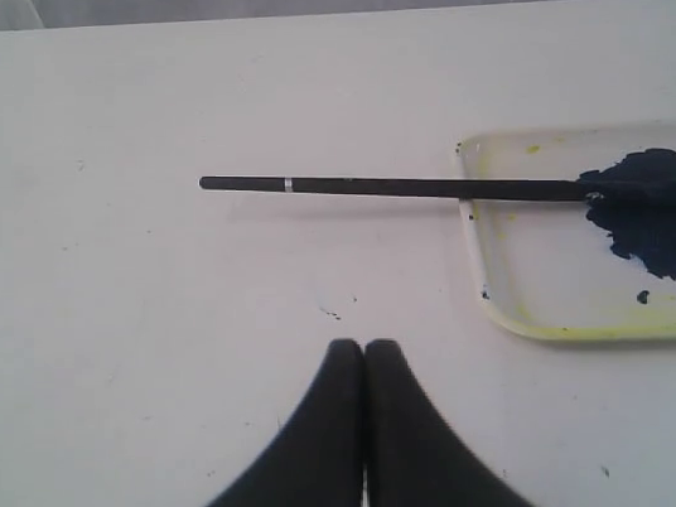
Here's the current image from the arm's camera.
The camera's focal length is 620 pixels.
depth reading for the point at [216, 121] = 51.2 centimeters
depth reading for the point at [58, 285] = 37.5 centimeters
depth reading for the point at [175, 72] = 59.7 centimeters
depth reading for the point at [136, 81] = 58.9 centimeters
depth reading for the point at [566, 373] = 29.2 centimeters
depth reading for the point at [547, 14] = 64.1 centimeters
